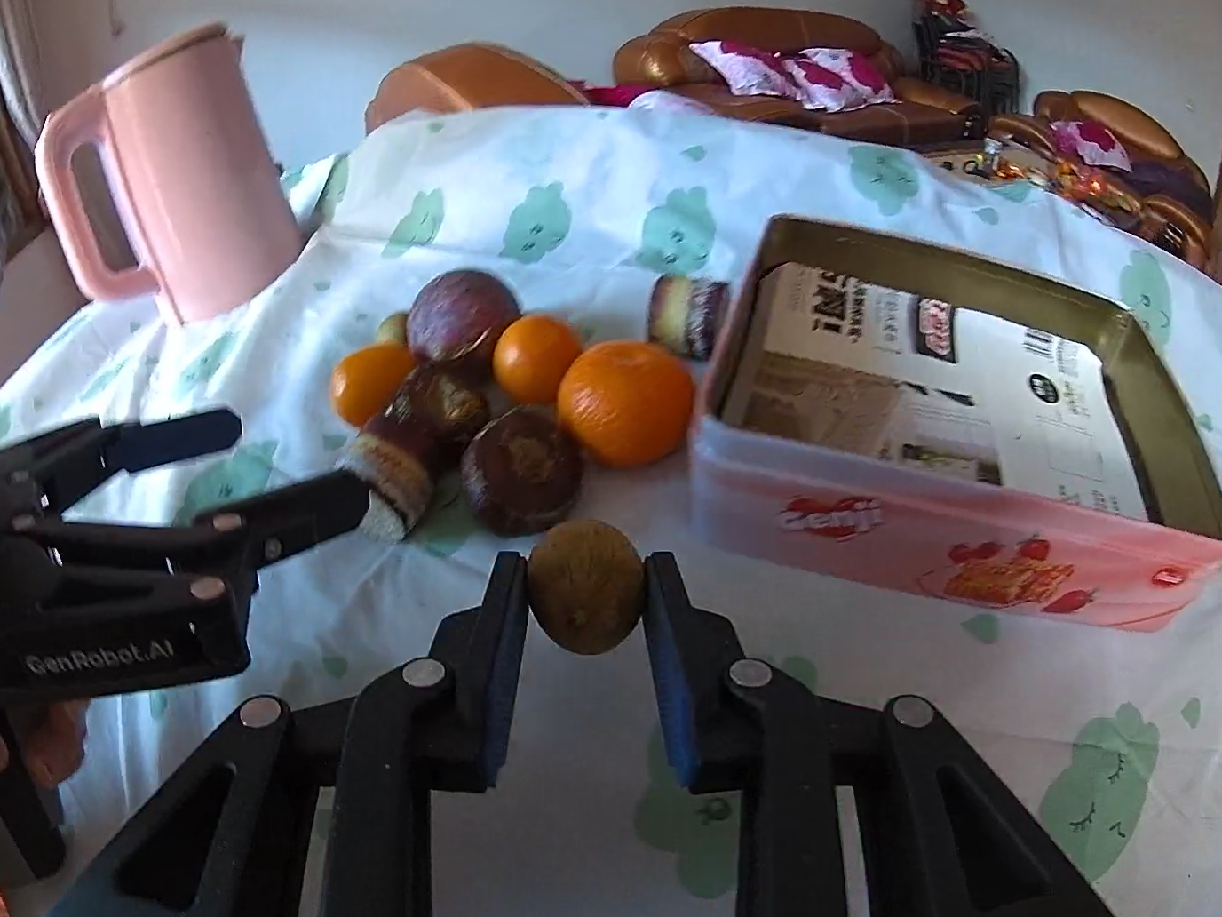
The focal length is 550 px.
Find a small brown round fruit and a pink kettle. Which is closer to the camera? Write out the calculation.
Small brown round fruit: pixel (585, 568), depth ≈ 10.9 cm
Pink kettle: pixel (171, 123), depth ≈ 25.1 cm
Depths: 10.9 < 25.1
Closer to the camera: small brown round fruit
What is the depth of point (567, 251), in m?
0.311
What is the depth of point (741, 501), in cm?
14.5
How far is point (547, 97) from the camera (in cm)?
107.2
